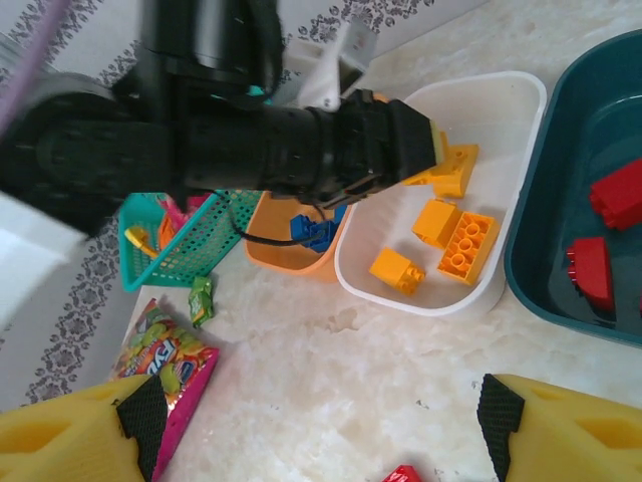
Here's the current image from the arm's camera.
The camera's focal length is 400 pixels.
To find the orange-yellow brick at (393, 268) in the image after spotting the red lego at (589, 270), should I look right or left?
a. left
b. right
a
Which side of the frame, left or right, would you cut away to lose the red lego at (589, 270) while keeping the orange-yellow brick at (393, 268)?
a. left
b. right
b
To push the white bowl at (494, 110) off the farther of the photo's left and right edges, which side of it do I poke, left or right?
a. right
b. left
a
